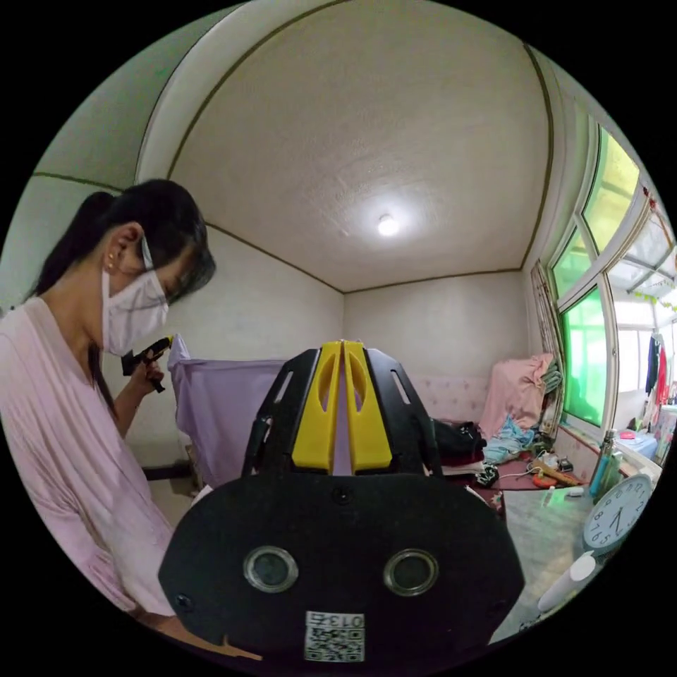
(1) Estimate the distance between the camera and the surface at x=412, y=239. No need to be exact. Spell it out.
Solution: Two hundred seven centimetres.
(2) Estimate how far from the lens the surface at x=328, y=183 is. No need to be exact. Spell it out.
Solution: One hundred thirty-seven centimetres.
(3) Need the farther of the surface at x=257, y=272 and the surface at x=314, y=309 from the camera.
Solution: The surface at x=314, y=309.
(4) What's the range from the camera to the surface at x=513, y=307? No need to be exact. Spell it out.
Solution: Two hundred twenty-four centimetres.
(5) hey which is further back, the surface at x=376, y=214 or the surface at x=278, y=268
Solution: The surface at x=278, y=268.
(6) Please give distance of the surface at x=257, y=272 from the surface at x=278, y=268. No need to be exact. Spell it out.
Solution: Forty centimetres.
